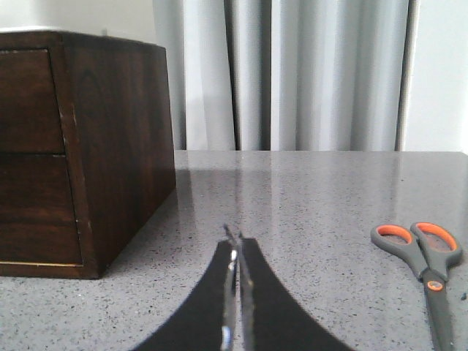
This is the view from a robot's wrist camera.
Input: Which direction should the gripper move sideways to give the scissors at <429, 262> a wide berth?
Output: Left.
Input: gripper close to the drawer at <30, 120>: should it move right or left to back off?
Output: Right.
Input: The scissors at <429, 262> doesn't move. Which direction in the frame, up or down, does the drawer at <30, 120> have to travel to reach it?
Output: Down.
